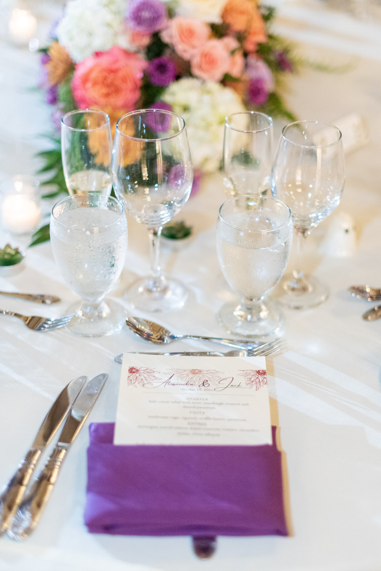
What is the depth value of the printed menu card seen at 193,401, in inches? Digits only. 29.1
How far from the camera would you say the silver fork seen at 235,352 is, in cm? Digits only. 80.8
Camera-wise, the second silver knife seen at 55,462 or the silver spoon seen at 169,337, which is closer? second silver knife
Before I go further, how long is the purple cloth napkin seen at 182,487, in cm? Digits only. 16.0
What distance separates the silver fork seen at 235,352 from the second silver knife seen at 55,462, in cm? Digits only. 21.6
